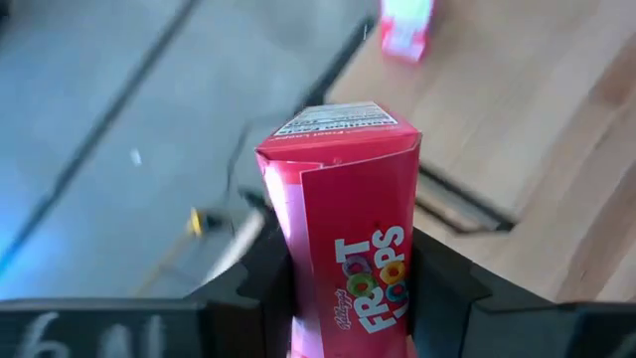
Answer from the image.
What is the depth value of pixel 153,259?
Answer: It's roughly 1428 millimeters from the lens.
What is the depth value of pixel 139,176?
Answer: It's roughly 1509 millimeters from the lens.
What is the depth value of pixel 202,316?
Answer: It's roughly 34 millimeters from the lens.
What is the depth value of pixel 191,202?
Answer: It's roughly 1434 millimeters from the lens.
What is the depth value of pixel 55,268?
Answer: It's roughly 1525 millimeters from the lens.
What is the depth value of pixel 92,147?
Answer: It's roughly 1592 millimeters from the lens.
